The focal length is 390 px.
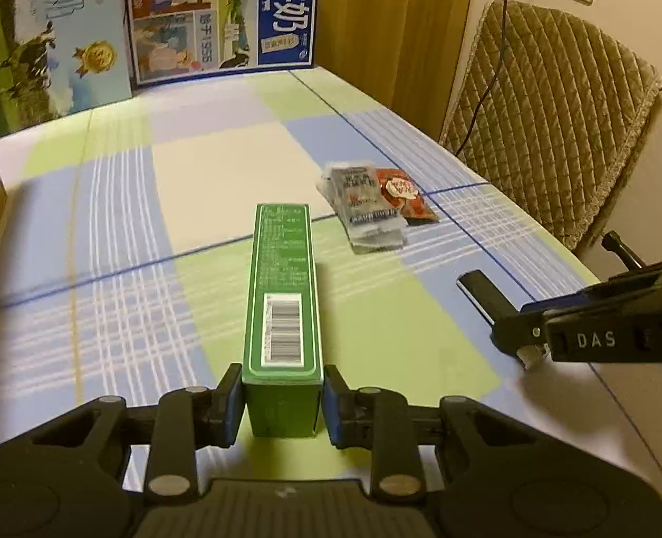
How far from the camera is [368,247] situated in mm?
279

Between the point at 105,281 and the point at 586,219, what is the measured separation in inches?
29.72

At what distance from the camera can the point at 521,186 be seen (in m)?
0.746

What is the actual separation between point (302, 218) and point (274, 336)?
0.248 feet

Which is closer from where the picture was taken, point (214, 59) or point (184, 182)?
point (184, 182)

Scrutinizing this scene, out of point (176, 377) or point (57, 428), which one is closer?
point (57, 428)

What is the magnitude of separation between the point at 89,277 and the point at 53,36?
0.351 meters

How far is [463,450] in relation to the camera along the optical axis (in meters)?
0.072

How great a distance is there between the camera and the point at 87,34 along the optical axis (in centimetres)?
35.3

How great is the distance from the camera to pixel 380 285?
26.0cm

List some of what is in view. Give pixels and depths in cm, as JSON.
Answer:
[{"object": "long green medicine box", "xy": [284, 280], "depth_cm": 16.8}, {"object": "checked tablecloth", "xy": [127, 270], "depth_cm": 24.2}, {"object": "padded chair", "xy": [554, 117], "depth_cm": 63.5}]

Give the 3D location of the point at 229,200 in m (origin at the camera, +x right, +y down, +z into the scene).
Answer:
(-0.081, -0.055, 0.306)

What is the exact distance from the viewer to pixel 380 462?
0.227 feet

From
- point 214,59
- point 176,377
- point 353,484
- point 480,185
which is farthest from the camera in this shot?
point 214,59

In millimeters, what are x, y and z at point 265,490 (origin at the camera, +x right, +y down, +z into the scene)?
(-10, 38, 58)

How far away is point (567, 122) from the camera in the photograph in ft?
2.015

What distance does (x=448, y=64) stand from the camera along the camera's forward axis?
33.67 inches

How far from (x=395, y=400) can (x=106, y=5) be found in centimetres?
51.9
